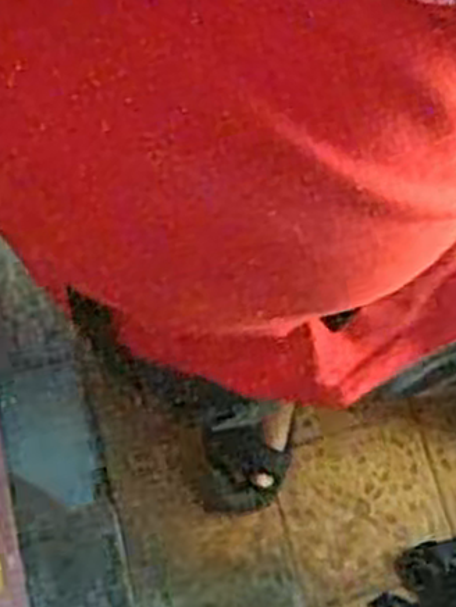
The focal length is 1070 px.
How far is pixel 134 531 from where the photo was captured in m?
1.37

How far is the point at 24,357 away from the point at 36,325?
0.04 m

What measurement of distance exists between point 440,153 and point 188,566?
41.78 inches

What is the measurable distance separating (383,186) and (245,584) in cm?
105.4

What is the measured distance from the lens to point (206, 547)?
134.9cm

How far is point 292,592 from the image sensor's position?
52.46 inches

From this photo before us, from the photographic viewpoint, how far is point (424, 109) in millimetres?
325

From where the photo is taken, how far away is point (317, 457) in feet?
4.48

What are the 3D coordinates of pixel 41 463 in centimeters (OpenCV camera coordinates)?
(-23.1, 19.6, 140.6)

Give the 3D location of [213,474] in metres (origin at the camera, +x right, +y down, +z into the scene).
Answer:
(-0.016, 0.209, 1.372)

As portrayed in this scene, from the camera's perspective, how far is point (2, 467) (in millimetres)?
1414

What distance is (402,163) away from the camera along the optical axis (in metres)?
0.34

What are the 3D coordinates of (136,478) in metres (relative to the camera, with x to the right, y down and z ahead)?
(-0.110, 0.213, 1.380)

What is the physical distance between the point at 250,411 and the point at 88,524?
9.37 inches

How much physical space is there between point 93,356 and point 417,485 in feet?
1.44

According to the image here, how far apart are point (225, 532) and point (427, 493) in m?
0.25

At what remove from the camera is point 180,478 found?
4.509ft

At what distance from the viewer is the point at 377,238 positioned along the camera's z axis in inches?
14.68
